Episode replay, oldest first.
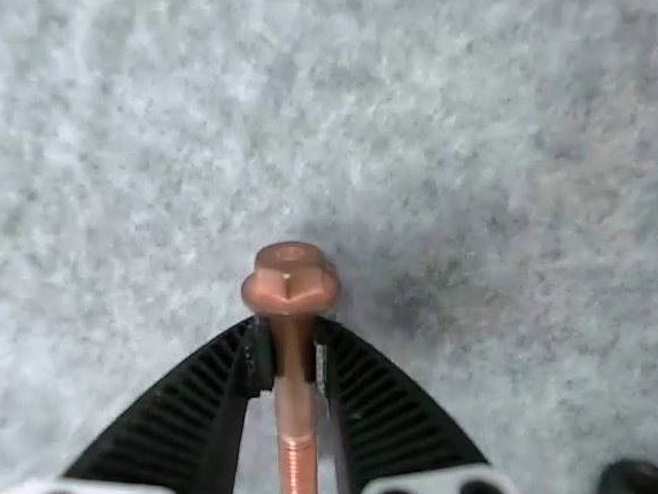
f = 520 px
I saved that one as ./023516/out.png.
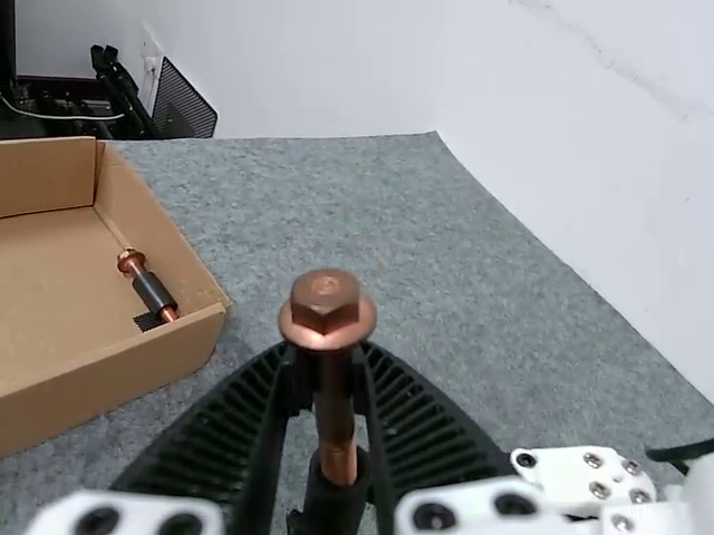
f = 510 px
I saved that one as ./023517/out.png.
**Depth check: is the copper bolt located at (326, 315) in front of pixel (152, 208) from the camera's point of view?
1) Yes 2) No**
1

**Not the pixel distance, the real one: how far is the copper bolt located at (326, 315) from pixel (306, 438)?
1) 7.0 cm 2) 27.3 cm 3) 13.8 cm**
2

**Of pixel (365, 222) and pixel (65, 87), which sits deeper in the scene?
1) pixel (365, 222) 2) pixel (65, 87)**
2

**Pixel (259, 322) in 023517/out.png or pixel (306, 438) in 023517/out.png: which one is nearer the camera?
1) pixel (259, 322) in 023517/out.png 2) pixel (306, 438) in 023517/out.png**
2

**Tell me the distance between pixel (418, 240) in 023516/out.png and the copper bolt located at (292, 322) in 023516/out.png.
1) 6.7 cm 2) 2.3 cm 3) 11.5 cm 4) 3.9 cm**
4

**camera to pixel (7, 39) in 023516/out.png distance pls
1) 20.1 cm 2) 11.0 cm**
2

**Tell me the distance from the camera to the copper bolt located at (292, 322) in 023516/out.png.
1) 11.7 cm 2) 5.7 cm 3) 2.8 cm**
1

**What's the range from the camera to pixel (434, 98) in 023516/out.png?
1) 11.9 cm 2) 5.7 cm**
1

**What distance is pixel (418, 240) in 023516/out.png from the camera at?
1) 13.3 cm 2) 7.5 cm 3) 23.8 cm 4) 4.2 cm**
1

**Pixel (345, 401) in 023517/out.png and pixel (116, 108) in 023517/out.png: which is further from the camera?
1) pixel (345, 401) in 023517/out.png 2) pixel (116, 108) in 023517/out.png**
2

